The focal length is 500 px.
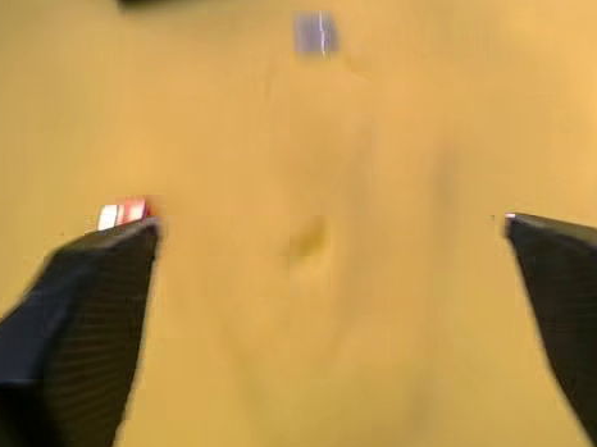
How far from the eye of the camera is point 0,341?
6.1cm

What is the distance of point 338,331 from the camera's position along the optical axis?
0.160 metres

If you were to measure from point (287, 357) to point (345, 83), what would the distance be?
108 mm

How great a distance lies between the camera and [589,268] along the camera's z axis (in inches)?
3.01

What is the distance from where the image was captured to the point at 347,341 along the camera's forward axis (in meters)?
0.158

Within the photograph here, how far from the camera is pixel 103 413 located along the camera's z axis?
7.3cm

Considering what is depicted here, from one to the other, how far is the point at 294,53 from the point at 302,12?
0.072ft

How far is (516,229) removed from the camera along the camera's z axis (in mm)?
100

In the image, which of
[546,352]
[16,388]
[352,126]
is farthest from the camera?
[352,126]

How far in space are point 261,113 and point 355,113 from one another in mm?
36

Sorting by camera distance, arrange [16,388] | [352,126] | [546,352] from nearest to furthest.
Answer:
[16,388], [546,352], [352,126]

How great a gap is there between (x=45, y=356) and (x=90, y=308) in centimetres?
1.0

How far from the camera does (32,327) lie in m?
0.062

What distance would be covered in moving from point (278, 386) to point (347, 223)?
0.196 feet

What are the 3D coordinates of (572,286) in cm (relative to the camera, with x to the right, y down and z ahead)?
(4.4, 1.0, 8.2)

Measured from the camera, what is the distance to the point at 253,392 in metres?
0.143

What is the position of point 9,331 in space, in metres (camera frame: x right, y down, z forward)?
(-0.036, 0.013, 0.062)

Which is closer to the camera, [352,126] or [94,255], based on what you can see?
[94,255]

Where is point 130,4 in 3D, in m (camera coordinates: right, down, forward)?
(-0.075, -0.097, 0.214)

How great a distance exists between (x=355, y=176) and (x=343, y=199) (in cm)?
1.0

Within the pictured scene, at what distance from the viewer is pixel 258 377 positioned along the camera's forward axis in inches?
5.82

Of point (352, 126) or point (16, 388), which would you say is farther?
point (352, 126)
